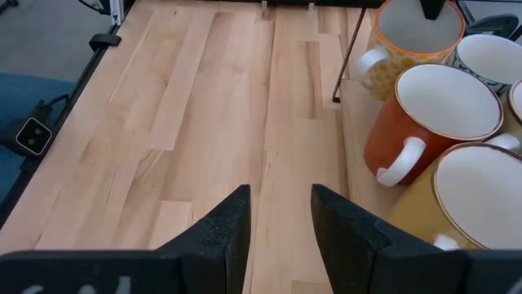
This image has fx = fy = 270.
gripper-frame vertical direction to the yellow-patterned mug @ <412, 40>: up
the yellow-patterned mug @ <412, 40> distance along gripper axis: 9.5in
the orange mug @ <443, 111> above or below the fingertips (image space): above
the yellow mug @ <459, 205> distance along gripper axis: 2.9in
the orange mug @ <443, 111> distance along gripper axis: 5.5in
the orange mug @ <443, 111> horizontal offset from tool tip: right: 6.2in
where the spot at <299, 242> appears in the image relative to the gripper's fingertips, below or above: below
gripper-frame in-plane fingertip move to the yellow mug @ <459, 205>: right: 5.5in; down: 2.1in
